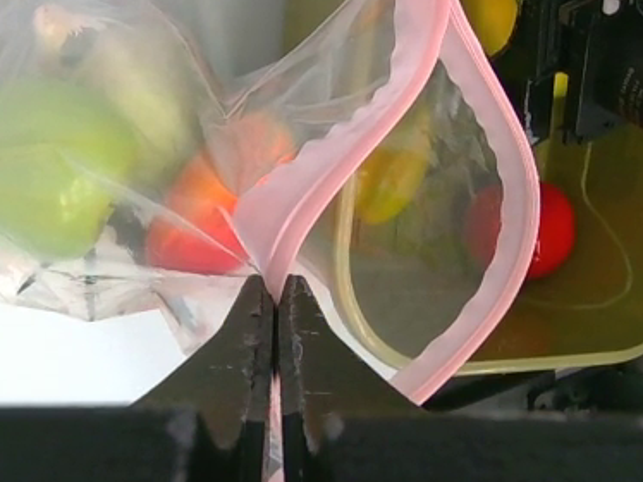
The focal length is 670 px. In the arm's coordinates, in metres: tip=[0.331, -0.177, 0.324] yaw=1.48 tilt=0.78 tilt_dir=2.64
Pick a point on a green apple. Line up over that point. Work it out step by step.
Green apple: at (38, 157)
Where the gripper would land: (104, 155)
Gap right in the picture: about -0.043 m
Gap up in the picture: about 0.009 m
Picture right, in the arm's axes = (cos(yaw), sin(yaw)) = (cos(1.48), sin(1.48)) = (0.091, 0.996)
Picture up, in the arm's axes = (-sin(yaw), cos(yaw)) = (-0.996, 0.091)
Move = gap right * picture right + gap up * picture up = -0.043 * (0.091, 0.996) + 0.009 * (-0.996, 0.091) = (-0.013, -0.042) m
Target = tip + move = (0.331, -0.177) + (-0.013, -0.042) = (0.318, -0.219) m
Length of the move = sqrt((-0.013)^2 + (-0.042)^2) = 0.044 m
Lined up already (within 0.02 m)? 0.044 >= 0.02, so no
